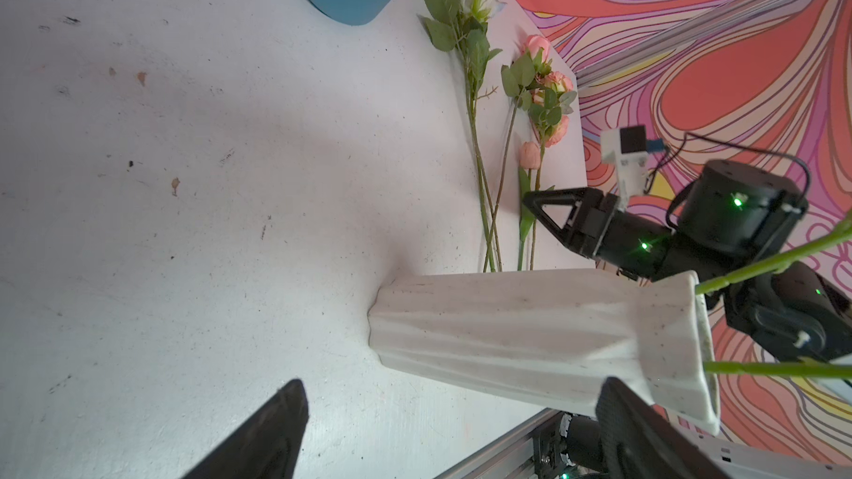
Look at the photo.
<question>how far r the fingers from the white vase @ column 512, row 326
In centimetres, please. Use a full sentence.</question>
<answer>Right now, the white vase @ column 512, row 326 is 9.8 cm from the gripper tips.</answer>
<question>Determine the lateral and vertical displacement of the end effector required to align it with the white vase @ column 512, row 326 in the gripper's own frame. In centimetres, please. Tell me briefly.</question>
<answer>Shift 3.5 cm right and 4.9 cm down.</answer>
